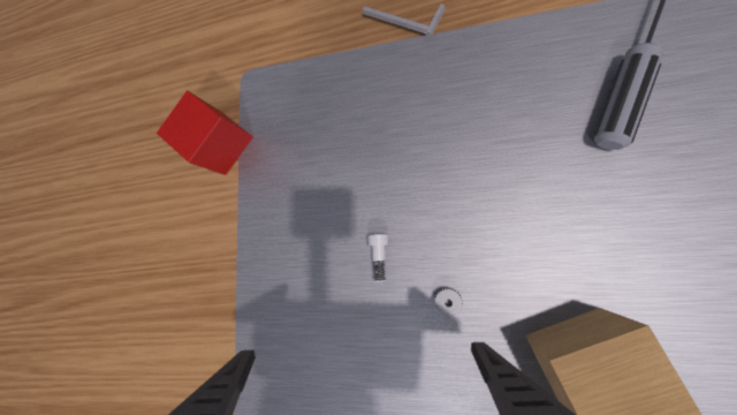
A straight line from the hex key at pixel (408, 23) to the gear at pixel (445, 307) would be 9.0 in long.
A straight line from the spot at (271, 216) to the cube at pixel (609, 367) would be 9.8 in long.
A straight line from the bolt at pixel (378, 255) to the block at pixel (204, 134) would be 6.6 in long.
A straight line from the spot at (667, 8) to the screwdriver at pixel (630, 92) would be 3.3 in long.
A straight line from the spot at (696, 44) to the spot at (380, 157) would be 9.1 in long.
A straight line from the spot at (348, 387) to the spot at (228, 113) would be 10.4 in long.
